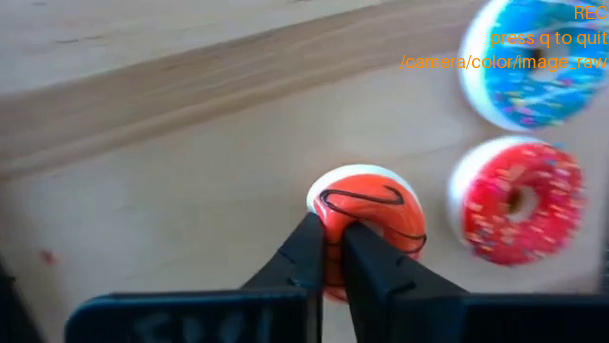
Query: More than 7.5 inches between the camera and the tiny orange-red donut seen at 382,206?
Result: no
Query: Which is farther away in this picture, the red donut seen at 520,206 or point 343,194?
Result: the red donut seen at 520,206
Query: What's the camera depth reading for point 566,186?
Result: approximately 4.6 inches
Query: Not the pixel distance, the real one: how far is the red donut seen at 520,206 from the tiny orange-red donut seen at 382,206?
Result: approximately 2.7 inches
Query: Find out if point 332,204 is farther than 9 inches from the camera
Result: no
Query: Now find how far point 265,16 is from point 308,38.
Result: approximately 0.7 inches
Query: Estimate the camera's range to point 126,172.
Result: approximately 4.3 inches
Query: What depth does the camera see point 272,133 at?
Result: approximately 4.6 inches
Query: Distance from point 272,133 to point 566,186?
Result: approximately 4.5 inches
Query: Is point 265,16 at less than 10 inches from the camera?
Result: yes
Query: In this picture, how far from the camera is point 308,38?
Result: approximately 4.5 inches
